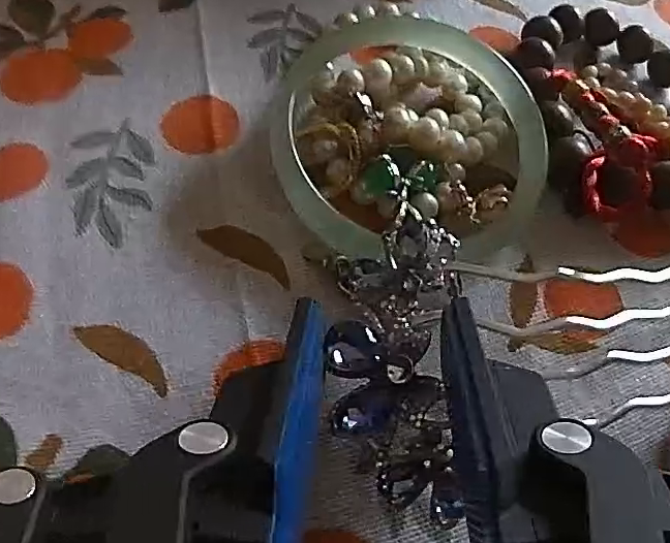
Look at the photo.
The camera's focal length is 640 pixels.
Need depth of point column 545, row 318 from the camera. Approx. 14.6 centimeters
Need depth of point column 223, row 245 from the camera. Approx. 14.8 centimeters
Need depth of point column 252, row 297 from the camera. Approx. 14.3 centimeters
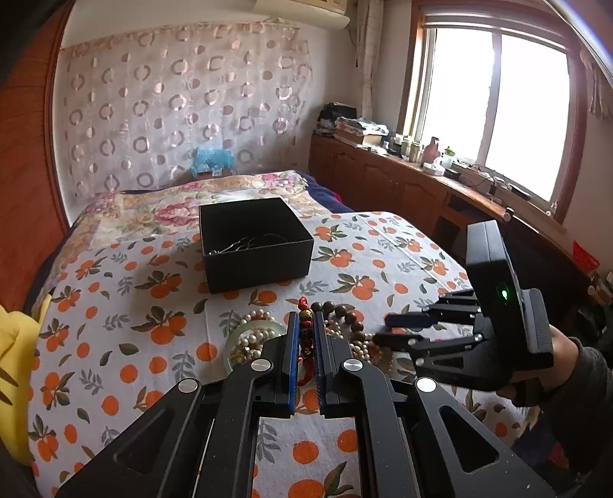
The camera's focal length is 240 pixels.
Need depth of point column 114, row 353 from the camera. Approx. 16.9 centimeters
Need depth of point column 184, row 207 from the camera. Approx. 105.4 centimeters
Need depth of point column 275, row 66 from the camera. Approx. 154.2 centimeters
